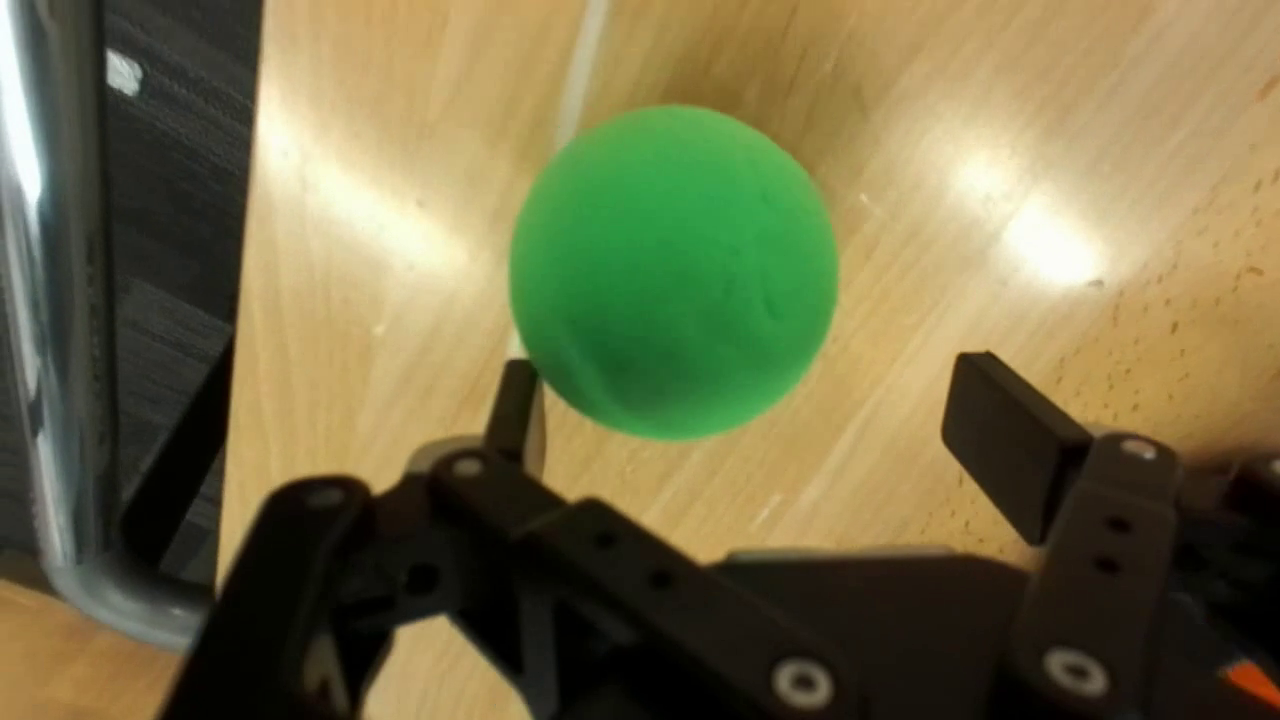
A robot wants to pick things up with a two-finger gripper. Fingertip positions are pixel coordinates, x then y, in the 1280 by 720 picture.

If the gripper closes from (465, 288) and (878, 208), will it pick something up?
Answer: Yes

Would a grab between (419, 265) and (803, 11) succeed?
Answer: No

